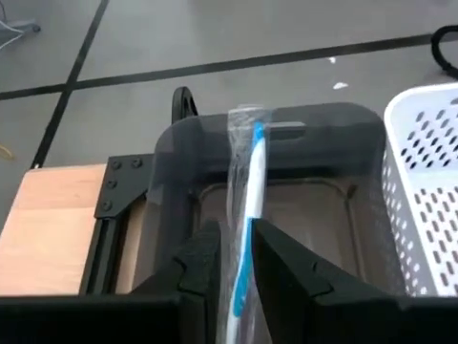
tool tip to the white basket near (456, 182) along axis: 4.4 in
the grey bin near (280, 182) left/right from fingers: 2.0 in to the right
